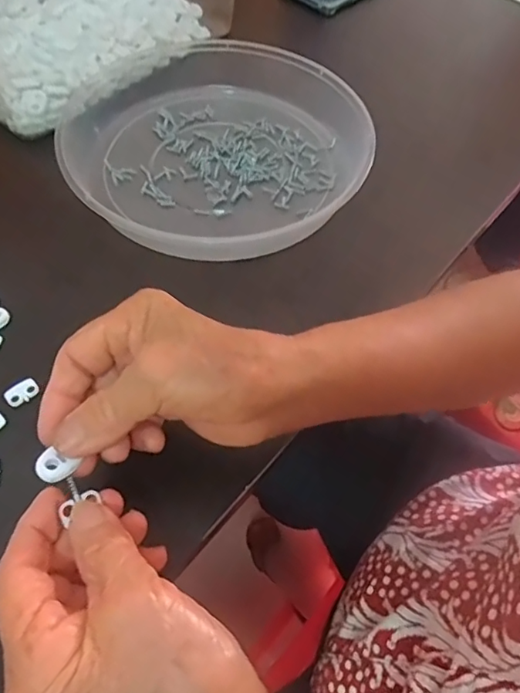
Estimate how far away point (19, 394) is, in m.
0.324
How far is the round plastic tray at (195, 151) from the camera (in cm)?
44.2
